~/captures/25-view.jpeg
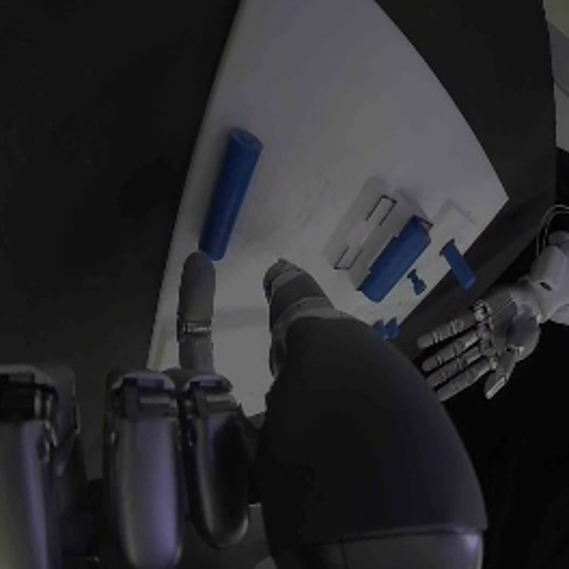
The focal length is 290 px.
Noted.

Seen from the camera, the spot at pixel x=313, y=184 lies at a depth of 155 mm.
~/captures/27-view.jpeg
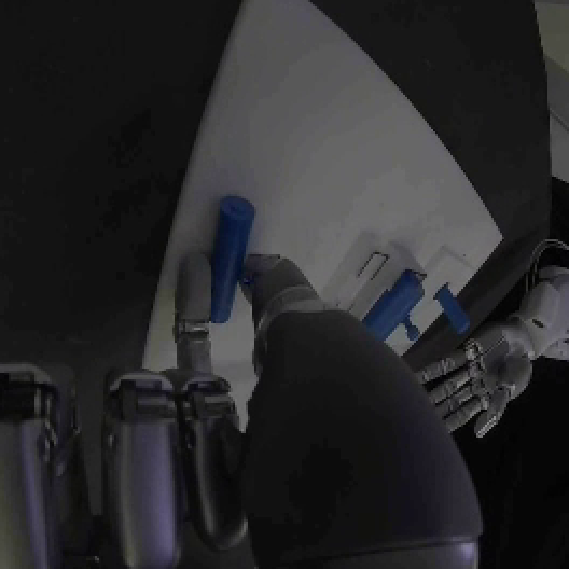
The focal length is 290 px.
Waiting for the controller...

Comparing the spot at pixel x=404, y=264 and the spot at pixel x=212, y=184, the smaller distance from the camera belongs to the spot at pixel x=212, y=184.
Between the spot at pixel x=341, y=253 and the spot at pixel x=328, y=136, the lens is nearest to the spot at pixel x=328, y=136.
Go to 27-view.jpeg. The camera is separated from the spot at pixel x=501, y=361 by 355 mm.
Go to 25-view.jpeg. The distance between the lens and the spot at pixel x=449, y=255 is 285 mm.
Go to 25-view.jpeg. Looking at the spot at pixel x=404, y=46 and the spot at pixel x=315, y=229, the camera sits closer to the spot at pixel x=404, y=46.
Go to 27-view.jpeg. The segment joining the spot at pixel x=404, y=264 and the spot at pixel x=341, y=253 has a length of 72 mm.
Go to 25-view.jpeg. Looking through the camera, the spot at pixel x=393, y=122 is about 154 mm away.
